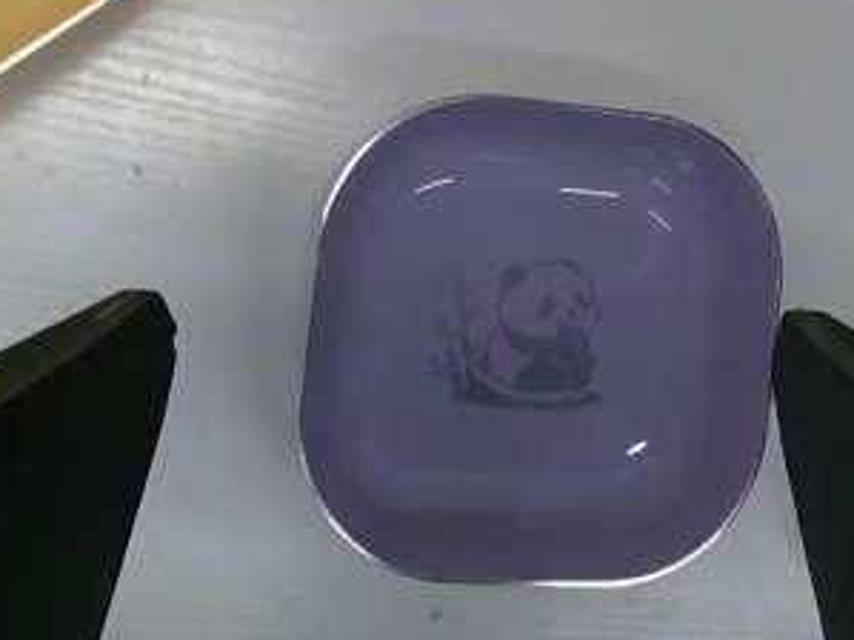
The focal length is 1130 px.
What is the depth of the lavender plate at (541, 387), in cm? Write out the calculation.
Actual size ≈ 14.7 cm
Edge pixels: (518, 582), (564, 107)
Size in the image = √((564 - 518)² + (582 - 107)²) = 477 px
Depth = focal length × actual size / size in the image = 1130 × 14.7 / 477 = 34.8 cm
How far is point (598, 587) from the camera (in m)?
0.345
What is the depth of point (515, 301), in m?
0.360
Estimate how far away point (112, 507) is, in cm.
13.1
